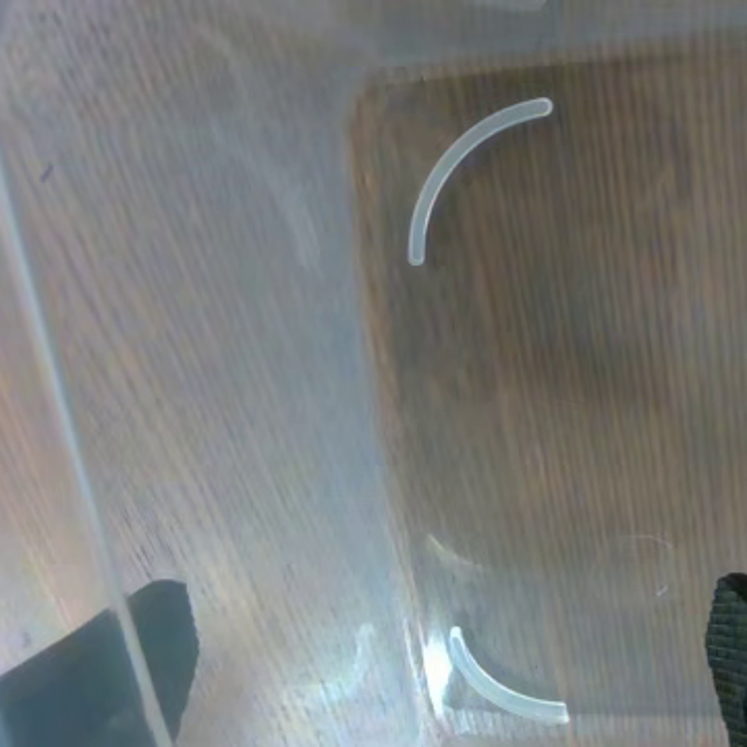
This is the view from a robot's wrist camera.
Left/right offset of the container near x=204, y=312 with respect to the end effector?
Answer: left 5 cm
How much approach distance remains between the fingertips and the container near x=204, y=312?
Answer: roughly 6 cm
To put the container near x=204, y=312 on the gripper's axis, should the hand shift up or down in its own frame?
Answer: up
